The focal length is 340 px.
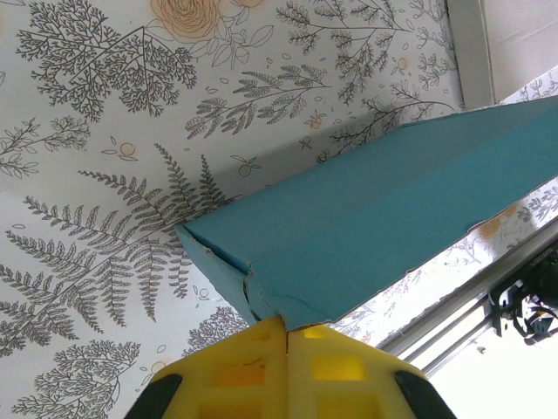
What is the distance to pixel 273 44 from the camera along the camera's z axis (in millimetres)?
223

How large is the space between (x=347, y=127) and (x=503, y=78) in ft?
0.501

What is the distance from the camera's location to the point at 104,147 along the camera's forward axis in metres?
0.188

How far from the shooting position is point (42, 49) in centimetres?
16.8

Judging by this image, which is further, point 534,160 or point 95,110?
point 95,110

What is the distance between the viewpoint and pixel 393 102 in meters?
0.279

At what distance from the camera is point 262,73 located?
22.3 cm

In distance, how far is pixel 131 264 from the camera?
0.677ft

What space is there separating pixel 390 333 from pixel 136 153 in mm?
277

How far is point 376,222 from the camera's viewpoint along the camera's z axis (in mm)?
112

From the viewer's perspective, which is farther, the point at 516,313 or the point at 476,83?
the point at 516,313

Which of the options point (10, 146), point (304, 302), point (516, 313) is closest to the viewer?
point (304, 302)

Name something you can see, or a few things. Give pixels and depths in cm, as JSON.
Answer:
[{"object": "box", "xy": [375, 219], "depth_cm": 11.2}]

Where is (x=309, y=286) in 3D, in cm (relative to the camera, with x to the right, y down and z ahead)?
(0.8, 2.2, 9.7)

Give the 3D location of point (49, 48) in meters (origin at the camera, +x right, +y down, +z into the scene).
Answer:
(-0.117, -0.081, 0.169)

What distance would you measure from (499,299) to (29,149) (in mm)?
471

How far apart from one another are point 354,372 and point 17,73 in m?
0.201

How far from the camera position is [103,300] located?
0.202m
